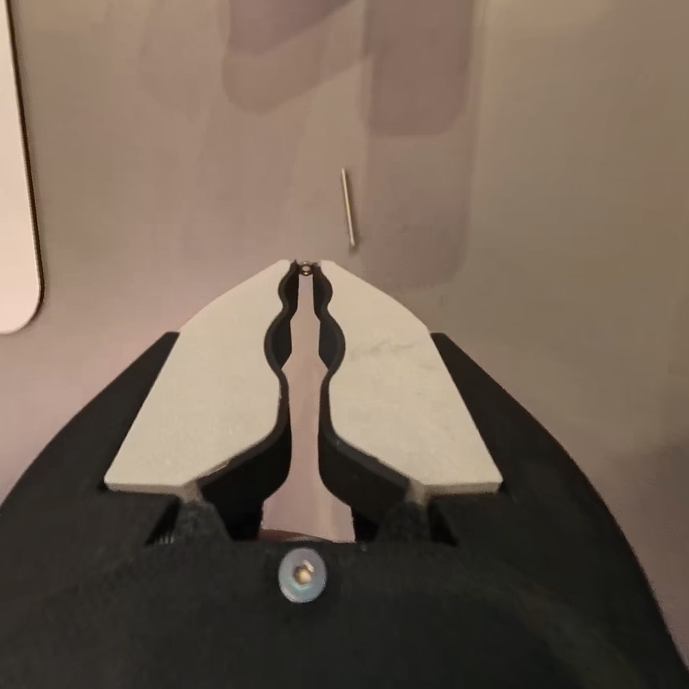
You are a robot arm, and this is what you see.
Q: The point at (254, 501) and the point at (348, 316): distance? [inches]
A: Close to 1.8 in.
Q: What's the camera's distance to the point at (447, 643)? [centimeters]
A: 4.9 cm or so.
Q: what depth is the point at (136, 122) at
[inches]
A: It's 7.4 in away.
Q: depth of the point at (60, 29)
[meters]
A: Looks like 0.179 m.
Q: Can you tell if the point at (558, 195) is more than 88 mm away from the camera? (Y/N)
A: Y
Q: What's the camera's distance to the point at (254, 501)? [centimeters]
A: Looks like 7.6 cm.
